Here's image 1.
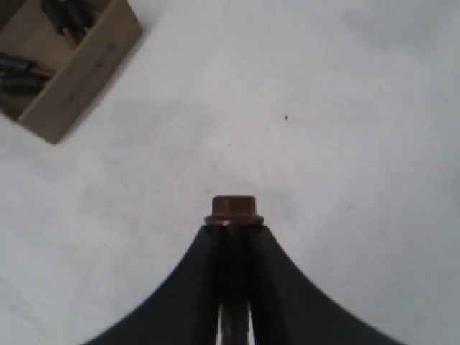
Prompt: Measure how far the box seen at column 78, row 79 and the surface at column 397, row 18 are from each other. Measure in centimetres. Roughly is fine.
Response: 27cm

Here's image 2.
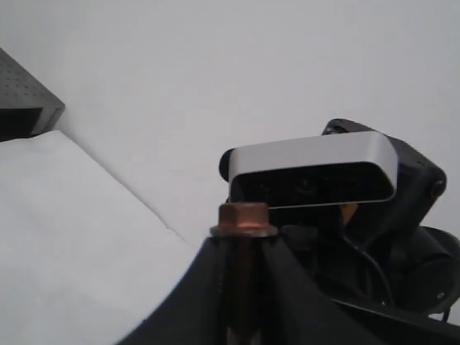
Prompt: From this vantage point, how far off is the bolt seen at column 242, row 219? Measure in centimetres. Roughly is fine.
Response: 11cm

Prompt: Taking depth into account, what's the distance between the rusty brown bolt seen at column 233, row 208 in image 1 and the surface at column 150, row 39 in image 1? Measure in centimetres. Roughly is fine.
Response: 27cm

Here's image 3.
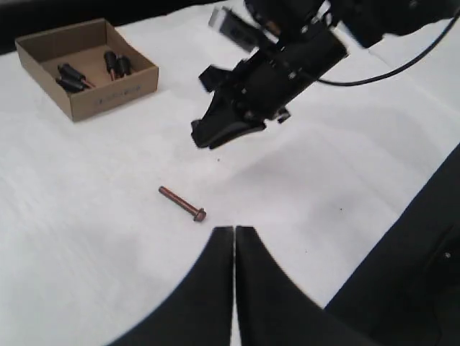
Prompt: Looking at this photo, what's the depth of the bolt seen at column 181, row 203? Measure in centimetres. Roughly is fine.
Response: 47cm

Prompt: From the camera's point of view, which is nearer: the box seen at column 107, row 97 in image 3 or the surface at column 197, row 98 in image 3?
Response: the box seen at column 107, row 97 in image 3

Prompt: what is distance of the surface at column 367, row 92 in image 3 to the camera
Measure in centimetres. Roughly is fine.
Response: 73cm

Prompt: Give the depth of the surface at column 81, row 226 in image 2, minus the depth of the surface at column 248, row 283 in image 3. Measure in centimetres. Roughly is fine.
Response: 62cm

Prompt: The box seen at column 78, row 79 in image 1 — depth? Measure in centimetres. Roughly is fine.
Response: 32cm

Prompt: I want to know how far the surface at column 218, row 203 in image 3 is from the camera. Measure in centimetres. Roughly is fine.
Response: 50cm

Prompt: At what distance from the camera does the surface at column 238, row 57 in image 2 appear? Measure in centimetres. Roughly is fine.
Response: 75cm

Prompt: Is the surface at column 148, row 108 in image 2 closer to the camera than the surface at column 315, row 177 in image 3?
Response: nope

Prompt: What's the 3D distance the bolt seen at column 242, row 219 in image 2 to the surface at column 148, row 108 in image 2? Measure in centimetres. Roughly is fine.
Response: 75cm

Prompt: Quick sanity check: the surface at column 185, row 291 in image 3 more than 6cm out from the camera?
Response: yep

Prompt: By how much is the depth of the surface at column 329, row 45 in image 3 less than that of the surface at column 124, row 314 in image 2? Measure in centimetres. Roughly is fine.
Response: 28cm

